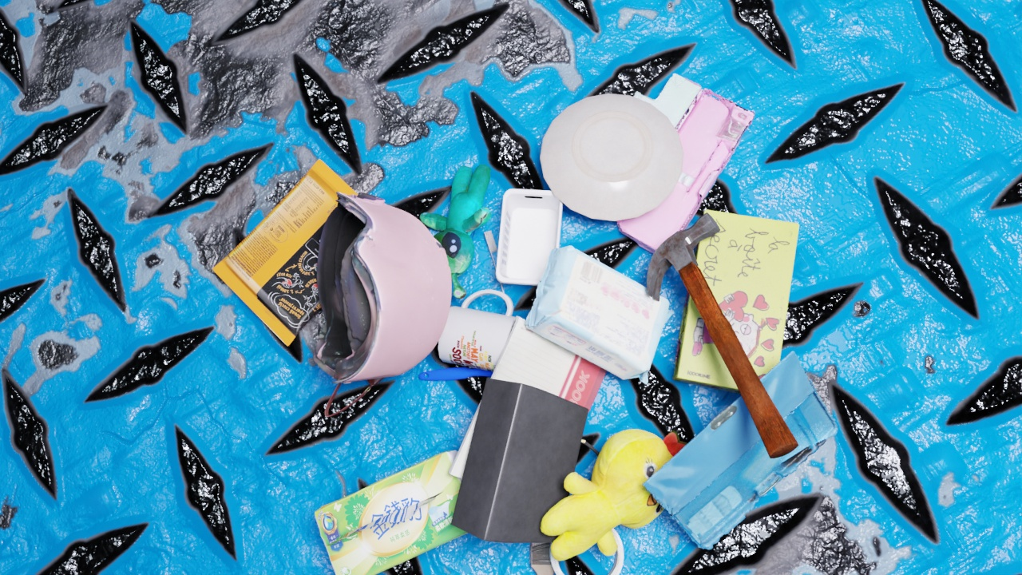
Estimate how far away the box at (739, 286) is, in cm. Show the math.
Opposite edges: (751, 217), (724, 388)
True size ≈ 22.1 cm
Size in pixels = √((751 − 724)² + (388 − 217)²) = 173 px
Focal length ≈ 730 px
Distance = focal length × true size / size in pixels = 730 × 22.1 / 173 = 93.3 cm
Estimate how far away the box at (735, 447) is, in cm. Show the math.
Opposite edges: (674, 520), (814, 389)
True size ≈ 22.8 cm
Size in pixels = √((814 − 674)² + (520 − 389)²) = 192 px
Distance = focal length × true size / size in pixels = 730 × 22.8 / 192 = 86.7 cm
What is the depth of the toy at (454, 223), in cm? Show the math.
Opposite edges: (489, 169), (453, 291)
True size ≈ 17.4 cm
Size in pixels = √((489 − 453)² + (291 − 169)²) = 127 px
Distance = focal length × true size / size in pixels = 730 × 17.4 / 127 = 100.0 cm
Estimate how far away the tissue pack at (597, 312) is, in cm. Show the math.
Opposite edges: (538, 283), (657, 345)
True size ≈ 17.0 cm
Size in pixels = √((657 − 538)² + (345 − 283)²) = 134 px
Distance = focal length × true size / size in pixels = 730 × 17.0 / 134 = 92.6 cm
